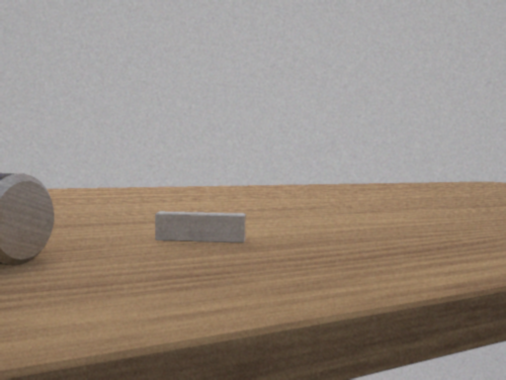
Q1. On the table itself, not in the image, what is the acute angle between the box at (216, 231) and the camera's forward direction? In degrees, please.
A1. 86 degrees.

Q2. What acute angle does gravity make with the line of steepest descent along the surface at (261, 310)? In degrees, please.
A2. 90 degrees.

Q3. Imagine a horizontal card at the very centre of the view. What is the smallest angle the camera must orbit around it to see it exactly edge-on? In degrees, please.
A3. 4 degrees.

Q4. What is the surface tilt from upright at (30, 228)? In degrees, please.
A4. 0 degrees.

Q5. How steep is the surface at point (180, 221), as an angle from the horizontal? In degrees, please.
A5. 90 degrees.

